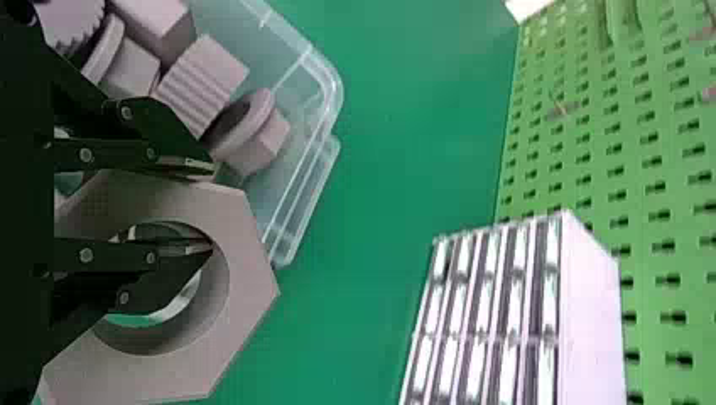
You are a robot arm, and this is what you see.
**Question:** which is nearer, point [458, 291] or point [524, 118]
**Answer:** point [458, 291]

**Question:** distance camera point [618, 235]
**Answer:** 541 mm

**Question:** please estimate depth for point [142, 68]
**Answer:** 313 mm

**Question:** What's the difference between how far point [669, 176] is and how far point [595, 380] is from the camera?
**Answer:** 137 mm

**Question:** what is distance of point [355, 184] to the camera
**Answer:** 546 mm

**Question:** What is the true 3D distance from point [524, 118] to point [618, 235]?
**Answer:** 393 mm

